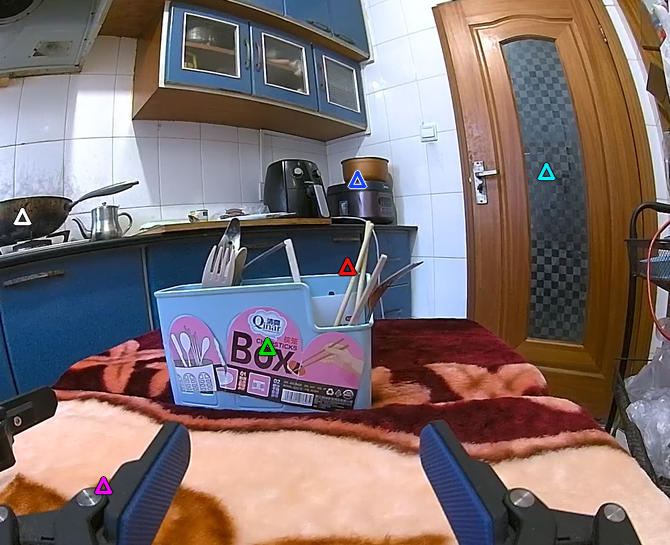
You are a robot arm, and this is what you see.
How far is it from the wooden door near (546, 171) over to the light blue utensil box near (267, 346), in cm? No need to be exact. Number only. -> 139
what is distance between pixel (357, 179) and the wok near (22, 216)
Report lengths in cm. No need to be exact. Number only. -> 135
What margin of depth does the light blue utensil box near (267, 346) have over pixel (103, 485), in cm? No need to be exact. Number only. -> 12
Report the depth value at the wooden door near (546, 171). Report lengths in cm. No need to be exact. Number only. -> 122
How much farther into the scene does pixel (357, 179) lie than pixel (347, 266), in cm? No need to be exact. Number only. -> 27
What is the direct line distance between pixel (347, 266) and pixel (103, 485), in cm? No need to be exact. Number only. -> 122
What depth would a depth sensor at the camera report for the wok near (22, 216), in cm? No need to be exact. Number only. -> 65
